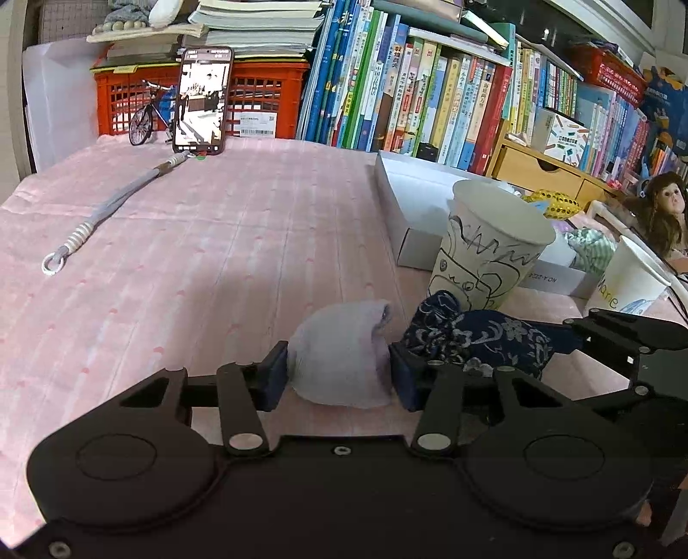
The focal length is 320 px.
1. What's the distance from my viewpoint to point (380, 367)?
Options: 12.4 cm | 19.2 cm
12.4 cm
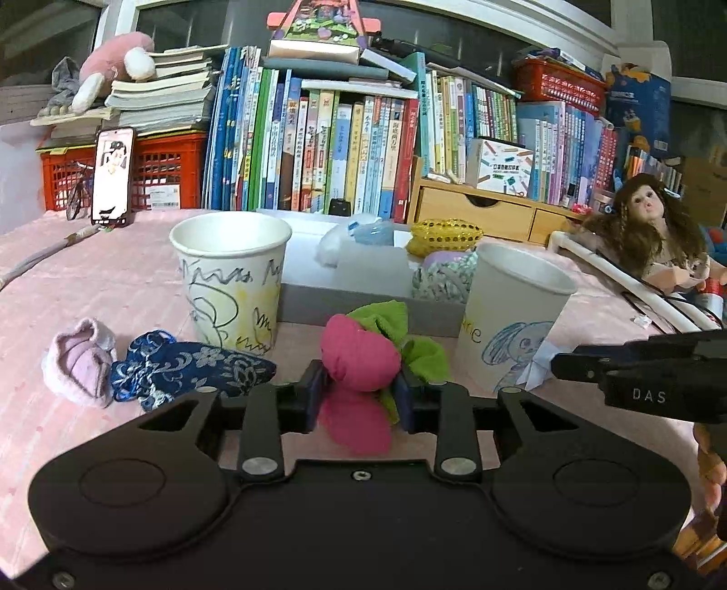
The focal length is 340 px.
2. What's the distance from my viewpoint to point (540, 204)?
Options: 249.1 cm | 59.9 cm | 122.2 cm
59.9 cm
